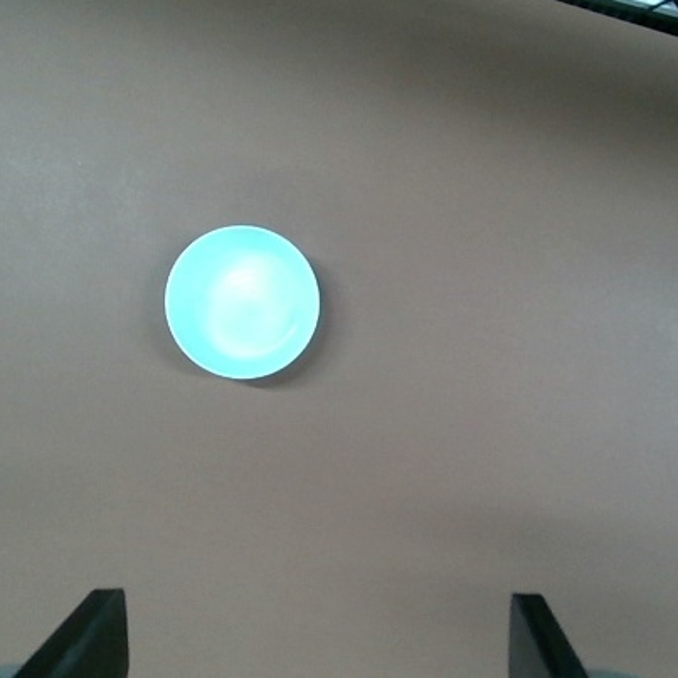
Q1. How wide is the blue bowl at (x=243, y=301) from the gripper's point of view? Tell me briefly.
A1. The blue bowl at (x=243, y=301): about 12 centimeters.

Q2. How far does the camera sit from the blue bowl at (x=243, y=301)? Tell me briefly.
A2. About 54 centimeters from the camera.

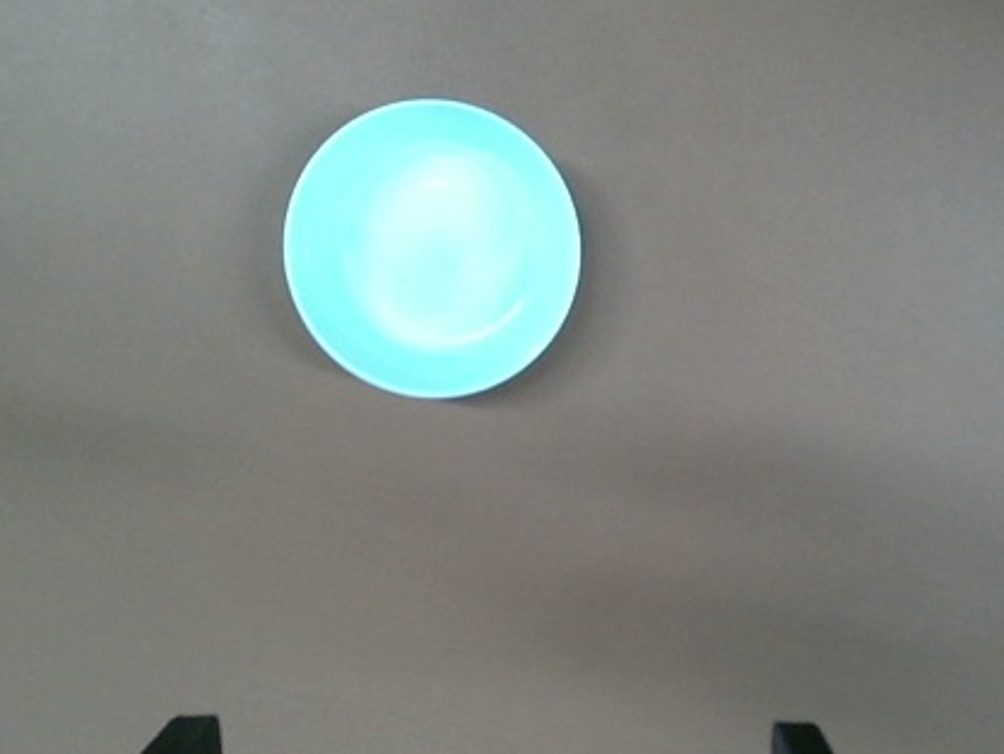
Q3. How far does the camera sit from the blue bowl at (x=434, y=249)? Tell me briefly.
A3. About 41 centimeters from the camera.

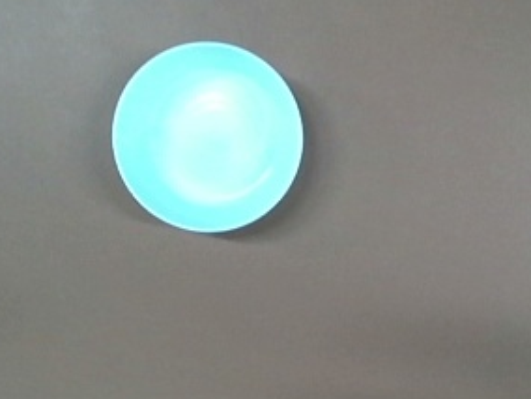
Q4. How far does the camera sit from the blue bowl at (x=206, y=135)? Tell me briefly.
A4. About 49 centimeters from the camera.

